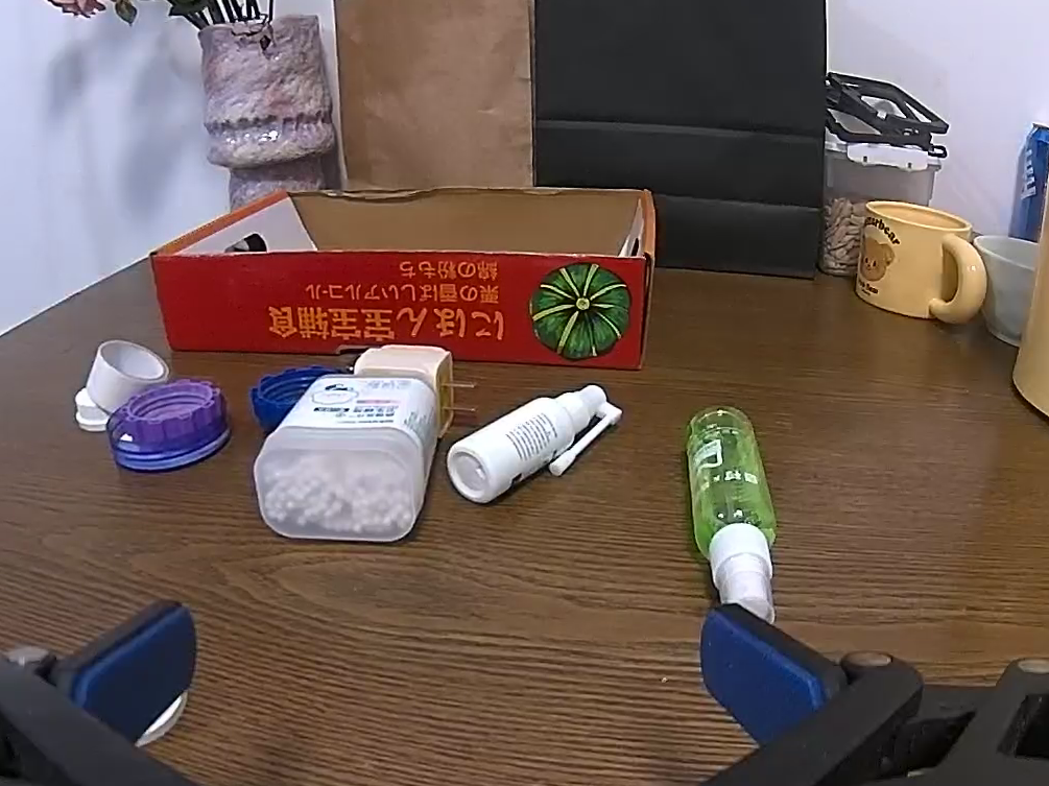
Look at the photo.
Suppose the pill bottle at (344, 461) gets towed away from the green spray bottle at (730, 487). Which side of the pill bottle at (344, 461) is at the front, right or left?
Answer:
Left.
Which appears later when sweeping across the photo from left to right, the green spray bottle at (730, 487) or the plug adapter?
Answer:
The green spray bottle.
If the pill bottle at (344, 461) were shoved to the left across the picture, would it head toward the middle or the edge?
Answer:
The edge.
